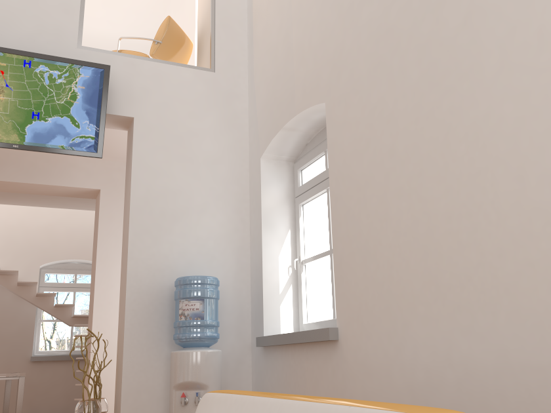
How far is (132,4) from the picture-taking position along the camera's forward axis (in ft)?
18.6

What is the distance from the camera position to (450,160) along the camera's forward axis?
2905 mm

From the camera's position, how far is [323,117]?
4776mm

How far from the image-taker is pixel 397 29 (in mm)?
3447

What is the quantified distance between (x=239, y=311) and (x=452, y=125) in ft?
9.88

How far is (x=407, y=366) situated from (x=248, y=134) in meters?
3.24

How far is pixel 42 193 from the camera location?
25.2ft

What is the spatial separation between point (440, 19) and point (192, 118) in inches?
119

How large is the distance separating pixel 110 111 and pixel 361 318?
3068 mm

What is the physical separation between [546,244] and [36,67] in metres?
4.22

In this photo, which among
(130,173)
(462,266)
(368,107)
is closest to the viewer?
(462,266)

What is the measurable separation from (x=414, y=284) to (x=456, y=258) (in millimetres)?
367

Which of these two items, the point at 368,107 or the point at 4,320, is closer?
the point at 368,107

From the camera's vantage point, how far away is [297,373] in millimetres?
4347

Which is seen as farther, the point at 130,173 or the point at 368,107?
the point at 130,173

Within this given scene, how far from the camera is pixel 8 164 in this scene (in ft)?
23.5

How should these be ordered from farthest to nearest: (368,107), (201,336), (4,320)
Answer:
(4,320) → (201,336) → (368,107)

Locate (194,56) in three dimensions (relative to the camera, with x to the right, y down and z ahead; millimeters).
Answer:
(-807, -1501, 5789)

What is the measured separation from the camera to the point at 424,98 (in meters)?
3.15

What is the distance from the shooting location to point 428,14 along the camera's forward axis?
317 centimetres

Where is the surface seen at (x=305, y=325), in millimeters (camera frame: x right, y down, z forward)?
(258, 1023, 5019)

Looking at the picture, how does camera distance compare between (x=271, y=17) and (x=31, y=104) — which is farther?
(x=271, y=17)

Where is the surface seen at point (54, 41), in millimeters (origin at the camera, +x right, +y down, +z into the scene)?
(-1982, -1483, 5246)
